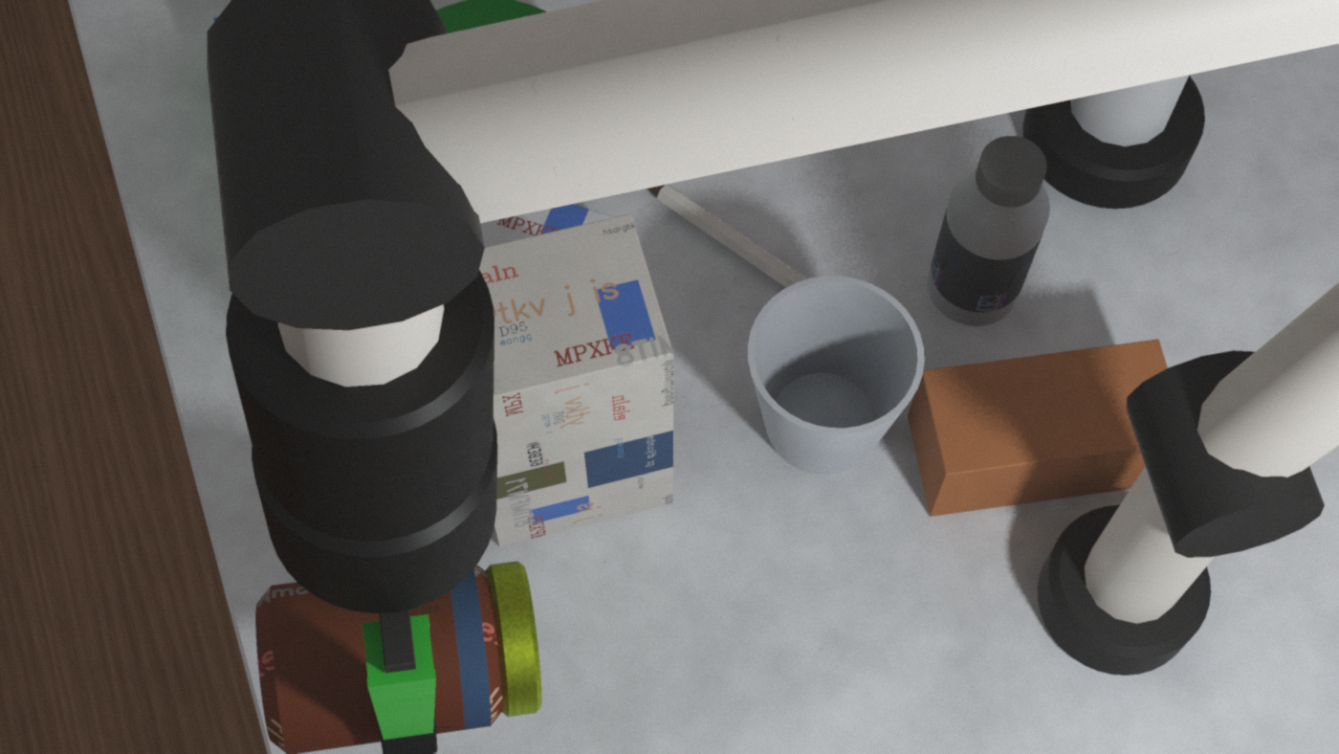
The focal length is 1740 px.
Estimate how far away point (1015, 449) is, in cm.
78.7
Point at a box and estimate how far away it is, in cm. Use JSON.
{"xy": [578, 380], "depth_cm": 68.4}
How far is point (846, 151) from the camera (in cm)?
91.8
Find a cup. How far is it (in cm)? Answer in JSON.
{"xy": [832, 370], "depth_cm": 85.6}
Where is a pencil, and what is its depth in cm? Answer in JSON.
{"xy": [726, 235], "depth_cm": 88.5}
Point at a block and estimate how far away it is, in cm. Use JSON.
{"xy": [1030, 427], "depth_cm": 79.2}
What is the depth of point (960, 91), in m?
0.37
